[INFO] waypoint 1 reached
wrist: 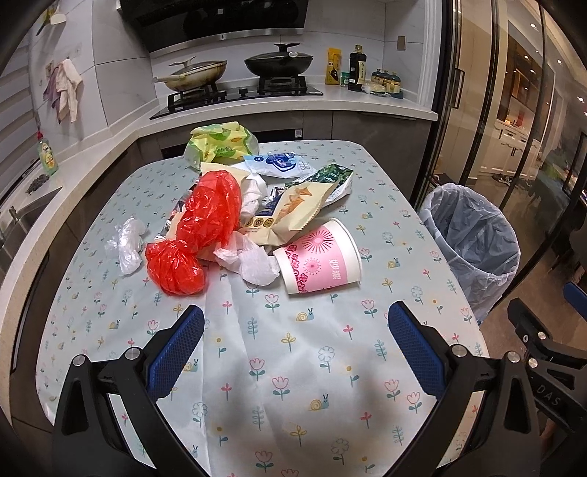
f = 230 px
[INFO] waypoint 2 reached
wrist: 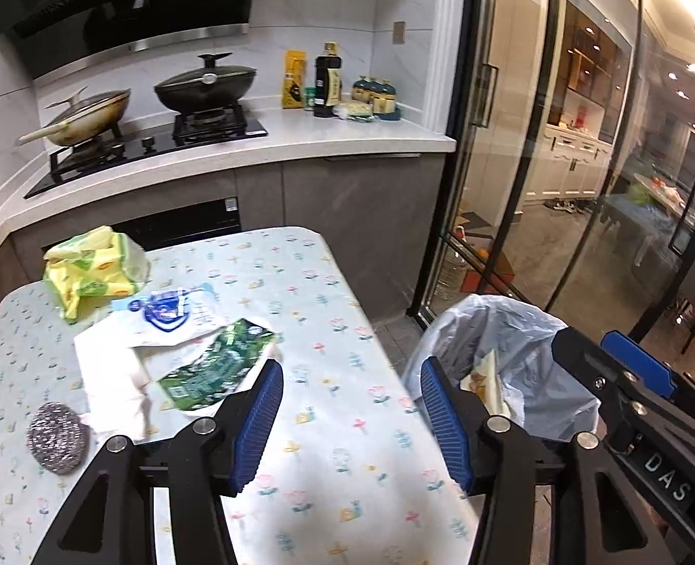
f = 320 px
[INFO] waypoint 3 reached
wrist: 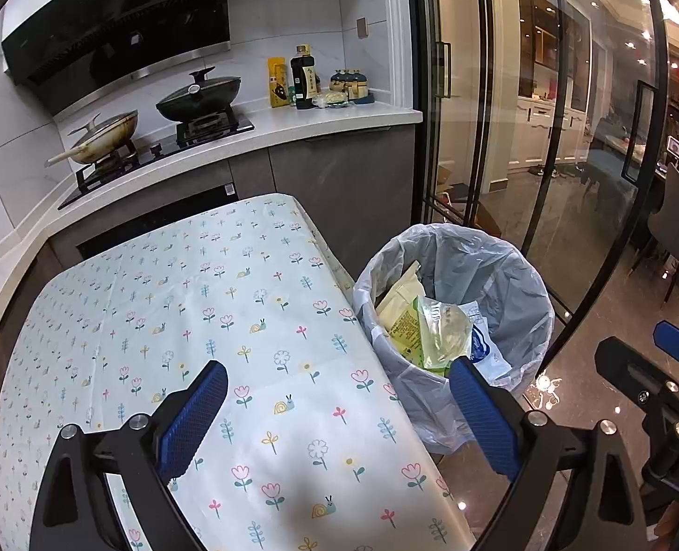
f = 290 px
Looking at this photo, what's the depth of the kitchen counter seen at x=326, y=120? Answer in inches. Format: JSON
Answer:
{"answer_in": 30.2}
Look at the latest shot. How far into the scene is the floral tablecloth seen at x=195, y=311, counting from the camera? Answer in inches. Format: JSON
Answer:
{"answer_in": 12.7}
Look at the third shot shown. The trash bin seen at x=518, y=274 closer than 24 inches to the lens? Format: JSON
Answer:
{"answer": true}
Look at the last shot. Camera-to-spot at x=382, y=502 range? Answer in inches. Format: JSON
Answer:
{"answer_in": 6.4}
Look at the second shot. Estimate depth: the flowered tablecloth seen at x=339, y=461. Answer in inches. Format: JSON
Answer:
{"answer_in": 9.3}
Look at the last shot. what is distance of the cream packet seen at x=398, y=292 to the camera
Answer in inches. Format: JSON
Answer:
{"answer_in": 16.3}
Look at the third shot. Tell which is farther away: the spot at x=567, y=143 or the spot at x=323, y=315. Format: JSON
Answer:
{"answer": "spot at x=567, y=143"}
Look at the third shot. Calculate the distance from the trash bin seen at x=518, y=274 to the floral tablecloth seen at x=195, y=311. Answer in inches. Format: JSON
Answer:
{"answer_in": 16.8}
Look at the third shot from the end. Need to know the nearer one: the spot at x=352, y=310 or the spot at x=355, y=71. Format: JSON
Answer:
{"answer": "spot at x=352, y=310"}
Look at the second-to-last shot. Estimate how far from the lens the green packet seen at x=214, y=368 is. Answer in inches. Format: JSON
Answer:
{"answer_in": 10.6}
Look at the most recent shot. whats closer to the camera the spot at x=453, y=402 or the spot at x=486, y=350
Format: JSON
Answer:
{"answer": "spot at x=453, y=402"}
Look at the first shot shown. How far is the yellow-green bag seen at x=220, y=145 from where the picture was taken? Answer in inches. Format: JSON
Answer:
{"answer_in": 17.7}
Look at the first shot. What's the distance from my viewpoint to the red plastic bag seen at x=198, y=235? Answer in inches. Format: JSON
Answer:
{"answer_in": 8.8}
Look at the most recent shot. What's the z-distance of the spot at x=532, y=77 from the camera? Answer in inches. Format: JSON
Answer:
{"answer_in": 17.5}
